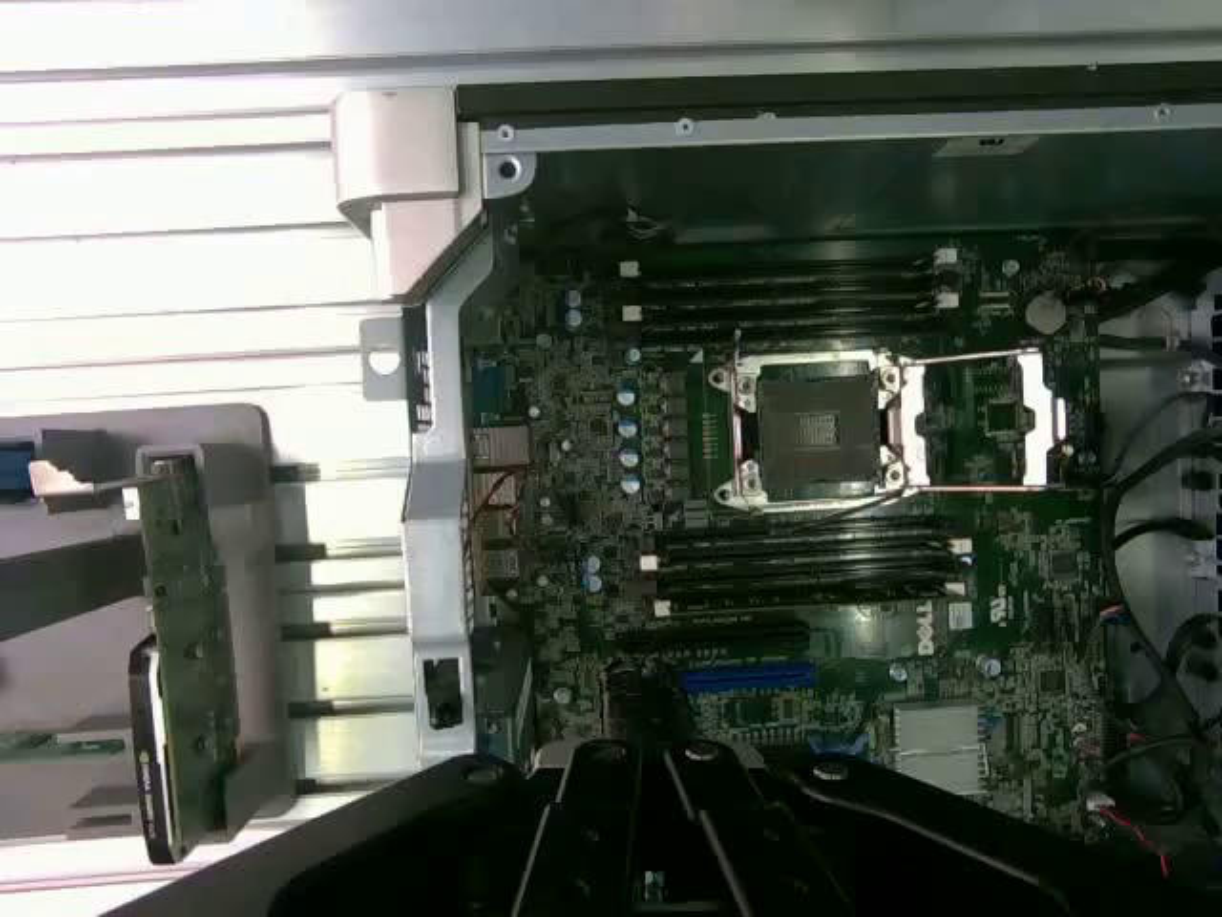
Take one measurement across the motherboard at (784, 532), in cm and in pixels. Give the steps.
Physical span: about 24.1 cm
Opposite edges: (778, 245), (790, 745)
Apparent span = sqrt((790 - 778)^2 + (745 - 245)^2) = 500 px
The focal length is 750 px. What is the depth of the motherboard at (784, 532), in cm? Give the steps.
Depth = focal length * physical span / apparent span = 750 * 24.1 / 500 = 36.1 cm
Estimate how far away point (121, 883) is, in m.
0.38
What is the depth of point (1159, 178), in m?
0.28
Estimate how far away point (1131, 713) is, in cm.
37.1
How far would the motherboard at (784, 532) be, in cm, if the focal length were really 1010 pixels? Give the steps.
Depth = focal length * physical span / apparent span = 1010 * 24.1 / 500 = 48.7 cm
